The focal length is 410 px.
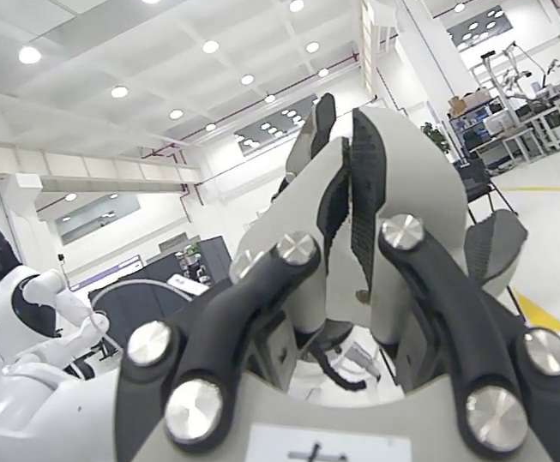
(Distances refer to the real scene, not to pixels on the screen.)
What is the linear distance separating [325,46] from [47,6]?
144.87 inches

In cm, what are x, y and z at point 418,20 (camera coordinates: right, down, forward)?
(176.2, -258.9, 457.4)

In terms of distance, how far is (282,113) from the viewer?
240.57 inches

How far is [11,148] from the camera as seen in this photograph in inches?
189.26

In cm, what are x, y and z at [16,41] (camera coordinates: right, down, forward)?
(-225.6, -158.2, 343.0)

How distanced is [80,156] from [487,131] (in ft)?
17.805

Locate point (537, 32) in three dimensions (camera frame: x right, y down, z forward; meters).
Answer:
(3.974, -2.960, 5.372)

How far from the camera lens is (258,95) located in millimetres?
6155

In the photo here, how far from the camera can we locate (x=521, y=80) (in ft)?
16.679

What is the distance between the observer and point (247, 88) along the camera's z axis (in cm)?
583.2

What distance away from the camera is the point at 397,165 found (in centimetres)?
10.1

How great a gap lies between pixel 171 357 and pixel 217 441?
17mm

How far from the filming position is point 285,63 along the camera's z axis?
550.6 cm

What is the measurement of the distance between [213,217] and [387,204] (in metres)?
6.224

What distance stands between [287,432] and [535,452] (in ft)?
0.116

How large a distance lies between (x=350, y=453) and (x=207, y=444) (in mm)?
20

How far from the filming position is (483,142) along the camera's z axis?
4.901 m

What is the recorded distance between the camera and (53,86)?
13.858 ft
